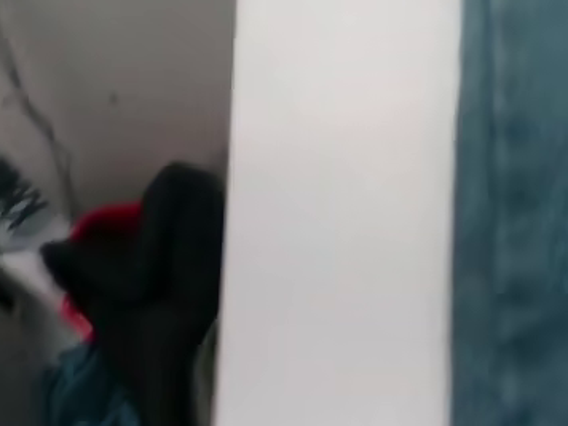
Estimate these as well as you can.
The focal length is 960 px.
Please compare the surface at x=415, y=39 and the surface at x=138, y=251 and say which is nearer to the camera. The surface at x=415, y=39.
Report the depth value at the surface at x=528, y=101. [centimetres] 27.7 centimetres.
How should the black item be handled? Grip it gently, like soft fabric.
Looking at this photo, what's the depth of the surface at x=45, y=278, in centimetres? 77.4 centimetres.
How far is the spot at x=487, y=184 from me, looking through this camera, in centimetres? 27.0 centimetres.
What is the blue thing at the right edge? Blue fabric, likely denim
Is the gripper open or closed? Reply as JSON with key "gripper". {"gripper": "can't tell"}
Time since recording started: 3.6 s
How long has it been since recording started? 3.6 s
